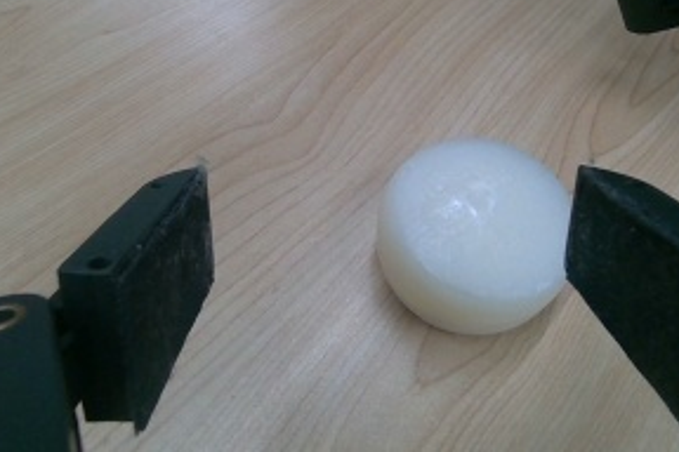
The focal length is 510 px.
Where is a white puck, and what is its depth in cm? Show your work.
Location: (475, 234)
Edges: (463, 332), (481, 140)
Apparent span = sqrt((481 - 463)^2 + (332 - 140)^2) = 193 px
True span: about 6.6 cm
Depth = focal length * true span / apparent span = 510 * 6.6 / 193 = 17.4 cm
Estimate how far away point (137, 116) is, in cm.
23.4
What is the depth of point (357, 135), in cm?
22.8
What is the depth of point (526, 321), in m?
0.162
